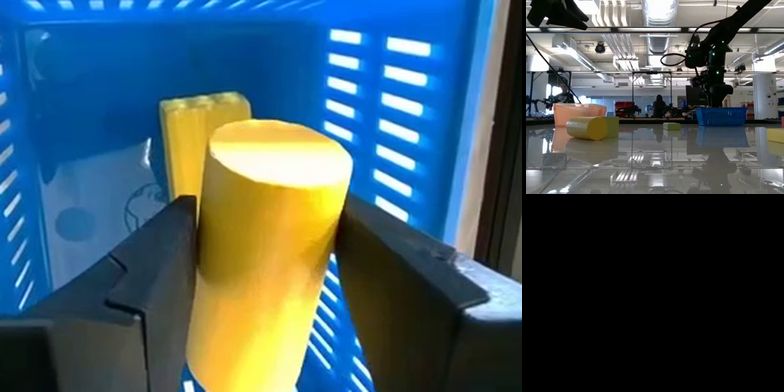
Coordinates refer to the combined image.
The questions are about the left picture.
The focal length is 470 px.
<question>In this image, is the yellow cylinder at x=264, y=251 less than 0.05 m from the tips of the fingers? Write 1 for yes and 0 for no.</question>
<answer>1</answer>
